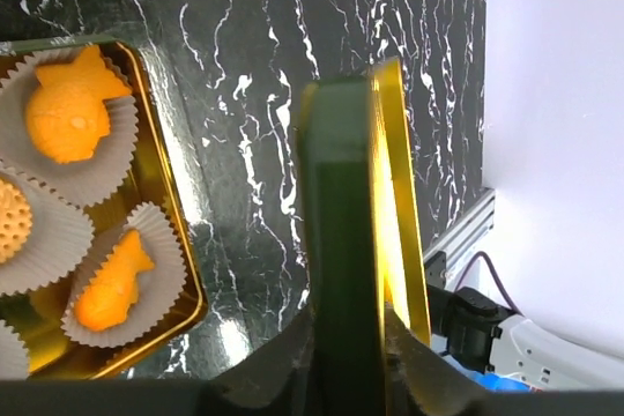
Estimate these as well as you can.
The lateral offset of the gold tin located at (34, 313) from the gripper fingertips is 6.7 inches to the left.
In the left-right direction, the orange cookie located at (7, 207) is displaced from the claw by 6.7 inches to the left.
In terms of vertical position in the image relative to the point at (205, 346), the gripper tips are further up.
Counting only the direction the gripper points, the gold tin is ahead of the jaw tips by 1.7 inches.
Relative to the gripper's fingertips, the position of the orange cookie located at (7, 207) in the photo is higher.
